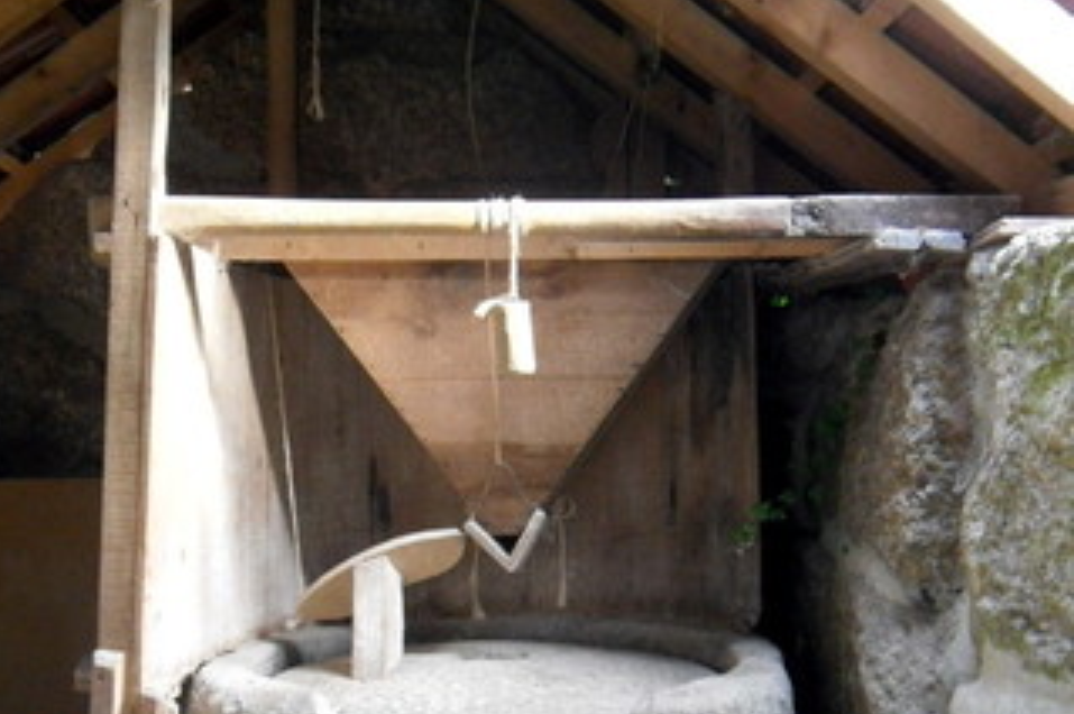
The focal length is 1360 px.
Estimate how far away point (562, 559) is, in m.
3.672
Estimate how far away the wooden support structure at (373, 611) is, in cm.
372.4
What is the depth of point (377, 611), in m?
3.678
